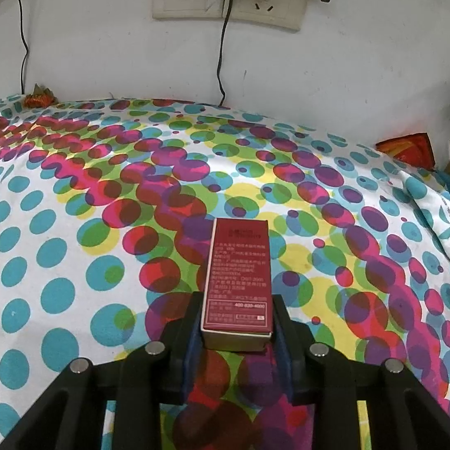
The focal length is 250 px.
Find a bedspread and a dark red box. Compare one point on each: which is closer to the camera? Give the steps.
Bedspread: at (73, 243), depth ≈ 14.4 cm
Dark red box: at (238, 319), depth ≈ 9.6 cm
Compare the depths: 9.6 < 14.4
Closer: dark red box
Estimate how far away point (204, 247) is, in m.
0.15
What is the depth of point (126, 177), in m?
0.19
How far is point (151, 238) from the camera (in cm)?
15.5
